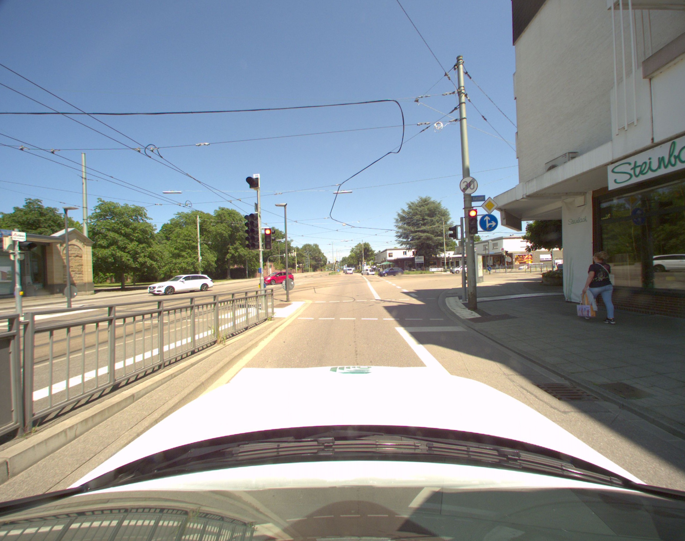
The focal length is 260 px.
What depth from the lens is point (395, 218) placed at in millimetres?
65767

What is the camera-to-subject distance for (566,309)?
7.27 meters

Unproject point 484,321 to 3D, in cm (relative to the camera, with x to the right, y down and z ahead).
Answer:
(371, 140, 695)

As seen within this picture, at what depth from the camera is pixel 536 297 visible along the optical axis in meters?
9.87

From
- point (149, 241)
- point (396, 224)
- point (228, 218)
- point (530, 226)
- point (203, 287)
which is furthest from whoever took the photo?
point (396, 224)

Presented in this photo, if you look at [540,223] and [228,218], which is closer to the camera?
[540,223]

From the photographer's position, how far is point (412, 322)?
287 inches

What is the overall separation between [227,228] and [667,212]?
51.2 meters

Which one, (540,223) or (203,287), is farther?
(203,287)

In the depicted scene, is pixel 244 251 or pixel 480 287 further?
pixel 244 251

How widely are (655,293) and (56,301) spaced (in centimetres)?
2951

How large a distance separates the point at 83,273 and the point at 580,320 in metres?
31.4

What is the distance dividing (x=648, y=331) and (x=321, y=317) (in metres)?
7.36

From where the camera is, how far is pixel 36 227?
27241mm

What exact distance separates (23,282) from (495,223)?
1139 inches

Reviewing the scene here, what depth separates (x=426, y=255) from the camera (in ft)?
205

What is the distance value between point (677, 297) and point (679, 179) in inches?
105

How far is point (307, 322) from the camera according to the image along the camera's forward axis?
7.49 meters

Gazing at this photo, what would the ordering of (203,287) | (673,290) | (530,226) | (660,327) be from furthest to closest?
(203,287) → (530,226) → (673,290) → (660,327)

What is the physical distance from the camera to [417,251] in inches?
2587

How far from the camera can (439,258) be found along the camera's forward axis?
63.5 meters

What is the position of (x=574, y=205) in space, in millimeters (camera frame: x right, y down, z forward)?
(7006, -1921, 7899)

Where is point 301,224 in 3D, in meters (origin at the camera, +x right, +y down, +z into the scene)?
(-6.84, -6.60, 38.50)
